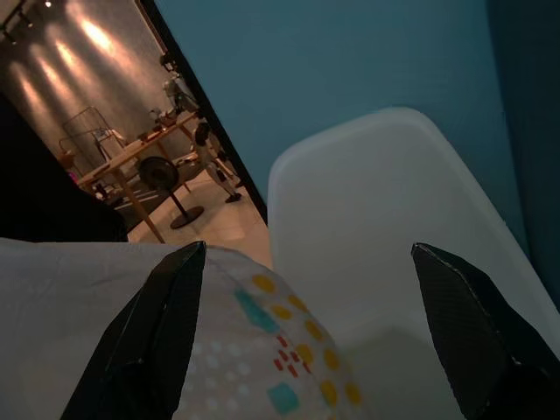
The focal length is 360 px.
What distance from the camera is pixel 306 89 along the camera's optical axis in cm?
55.7

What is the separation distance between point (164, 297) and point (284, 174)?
49.5cm

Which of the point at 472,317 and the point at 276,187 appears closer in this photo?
the point at 472,317

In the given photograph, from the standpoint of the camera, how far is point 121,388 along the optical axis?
0.213 feet

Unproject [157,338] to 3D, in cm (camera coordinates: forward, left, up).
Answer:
(7.2, 2.5, -2.7)

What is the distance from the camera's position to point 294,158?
0.561 m

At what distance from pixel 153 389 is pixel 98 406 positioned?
1.0 centimetres

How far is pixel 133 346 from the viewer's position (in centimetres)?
6.9

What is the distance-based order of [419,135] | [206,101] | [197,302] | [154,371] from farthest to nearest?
1. [206,101]
2. [419,135]
3. [197,302]
4. [154,371]

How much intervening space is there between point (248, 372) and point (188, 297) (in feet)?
0.536

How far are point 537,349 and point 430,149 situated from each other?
0.428m

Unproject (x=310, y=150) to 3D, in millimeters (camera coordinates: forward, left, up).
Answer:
(551, -48, 86)

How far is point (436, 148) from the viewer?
454 millimetres

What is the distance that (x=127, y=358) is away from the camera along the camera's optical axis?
0.221ft

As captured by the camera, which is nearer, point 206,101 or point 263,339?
point 263,339

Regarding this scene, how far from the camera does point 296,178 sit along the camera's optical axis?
56.1 cm

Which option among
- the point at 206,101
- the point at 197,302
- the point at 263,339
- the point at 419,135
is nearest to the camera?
the point at 197,302

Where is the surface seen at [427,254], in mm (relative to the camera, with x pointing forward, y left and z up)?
(103, -43, -14)

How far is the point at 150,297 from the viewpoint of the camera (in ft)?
0.263

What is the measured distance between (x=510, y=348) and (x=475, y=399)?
0.67 inches

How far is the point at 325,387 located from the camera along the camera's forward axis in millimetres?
245
